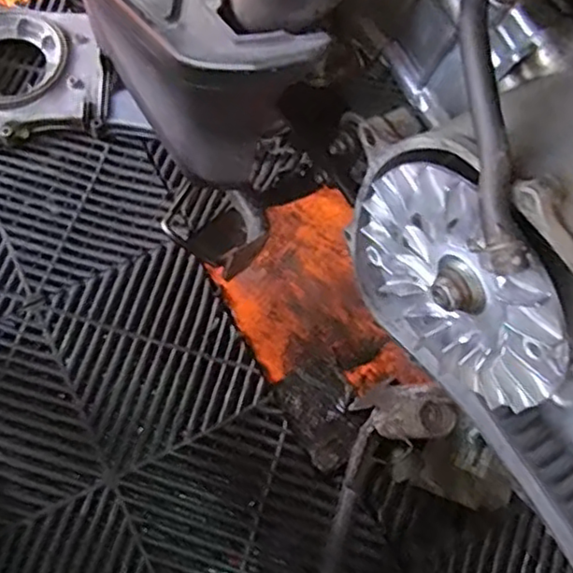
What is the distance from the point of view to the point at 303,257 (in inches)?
27.85

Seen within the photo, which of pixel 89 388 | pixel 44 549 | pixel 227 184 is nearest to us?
pixel 227 184

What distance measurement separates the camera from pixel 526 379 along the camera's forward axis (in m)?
0.324

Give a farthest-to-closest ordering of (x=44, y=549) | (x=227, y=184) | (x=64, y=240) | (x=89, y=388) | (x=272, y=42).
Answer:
(x=64, y=240)
(x=89, y=388)
(x=44, y=549)
(x=227, y=184)
(x=272, y=42)

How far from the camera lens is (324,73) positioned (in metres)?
0.450

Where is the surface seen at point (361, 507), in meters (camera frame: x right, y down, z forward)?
(0.068, 0.206, 0.599)

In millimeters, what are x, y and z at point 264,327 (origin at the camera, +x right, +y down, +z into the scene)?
(-25, 44, 670)

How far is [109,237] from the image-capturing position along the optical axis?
0.708 metres

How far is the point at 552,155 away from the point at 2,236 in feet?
1.923

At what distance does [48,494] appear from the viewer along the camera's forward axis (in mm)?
582

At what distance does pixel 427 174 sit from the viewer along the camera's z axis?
0.313m

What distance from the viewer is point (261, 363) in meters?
0.652

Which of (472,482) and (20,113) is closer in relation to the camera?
(472,482)

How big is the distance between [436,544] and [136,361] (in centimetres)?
33.4

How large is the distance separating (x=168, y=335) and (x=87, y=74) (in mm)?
322

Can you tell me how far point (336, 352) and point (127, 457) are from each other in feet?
0.761

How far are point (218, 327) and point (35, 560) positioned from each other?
0.282 m

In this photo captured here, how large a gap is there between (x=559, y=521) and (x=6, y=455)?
0.481 meters

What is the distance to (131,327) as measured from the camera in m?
0.663

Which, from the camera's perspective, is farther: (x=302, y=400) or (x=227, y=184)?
(x=302, y=400)

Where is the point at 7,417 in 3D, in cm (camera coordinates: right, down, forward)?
(-27.6, 13.0, 61.4)

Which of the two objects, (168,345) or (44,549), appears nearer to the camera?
(44,549)

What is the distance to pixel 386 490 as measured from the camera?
0.620m
